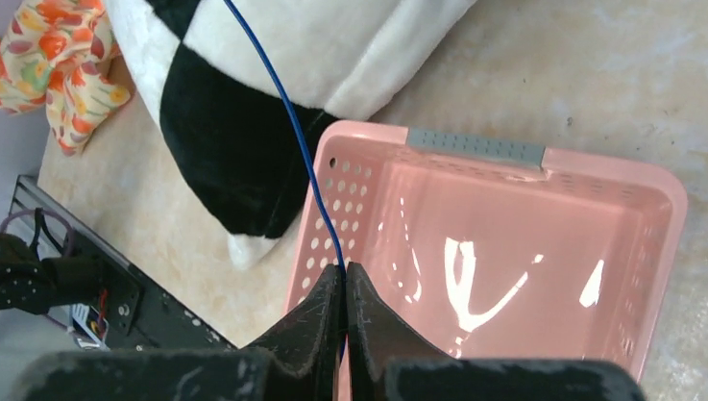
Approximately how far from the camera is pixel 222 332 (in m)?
0.442

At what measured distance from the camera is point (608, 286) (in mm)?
262

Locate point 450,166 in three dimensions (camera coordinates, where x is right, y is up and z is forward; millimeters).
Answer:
(69, 24, 300)

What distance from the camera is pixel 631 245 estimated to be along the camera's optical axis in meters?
0.257

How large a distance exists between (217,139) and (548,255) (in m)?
0.245

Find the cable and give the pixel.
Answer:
[282,91]

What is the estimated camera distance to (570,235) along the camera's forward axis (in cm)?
27.7

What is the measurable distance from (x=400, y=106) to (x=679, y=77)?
19.0cm

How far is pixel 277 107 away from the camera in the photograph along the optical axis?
0.287m

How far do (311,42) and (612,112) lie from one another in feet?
0.658

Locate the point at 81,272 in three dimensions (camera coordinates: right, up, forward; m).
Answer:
(-0.345, -0.091, 0.520)

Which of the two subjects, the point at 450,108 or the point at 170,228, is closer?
the point at 450,108

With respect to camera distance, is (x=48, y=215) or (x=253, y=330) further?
(x=48, y=215)

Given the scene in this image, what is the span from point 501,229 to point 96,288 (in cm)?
51.1

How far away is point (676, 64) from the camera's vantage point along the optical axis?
25.7cm

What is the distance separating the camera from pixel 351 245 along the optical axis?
336 mm

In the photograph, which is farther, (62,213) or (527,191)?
(62,213)

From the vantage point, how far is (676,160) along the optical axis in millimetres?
252
